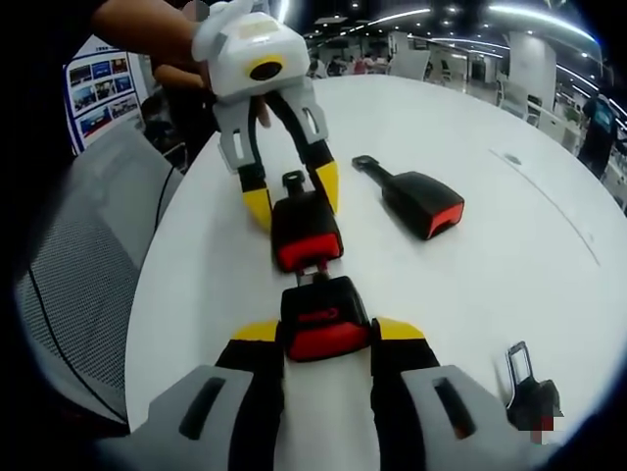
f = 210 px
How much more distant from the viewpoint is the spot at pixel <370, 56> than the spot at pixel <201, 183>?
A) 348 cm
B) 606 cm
A
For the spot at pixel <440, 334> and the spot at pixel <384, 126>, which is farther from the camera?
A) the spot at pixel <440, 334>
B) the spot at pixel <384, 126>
B
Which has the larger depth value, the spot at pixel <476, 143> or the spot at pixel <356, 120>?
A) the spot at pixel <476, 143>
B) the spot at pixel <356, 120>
B
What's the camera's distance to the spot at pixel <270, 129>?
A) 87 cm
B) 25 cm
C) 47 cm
C
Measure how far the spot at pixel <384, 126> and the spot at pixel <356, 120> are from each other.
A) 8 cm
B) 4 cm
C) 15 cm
A
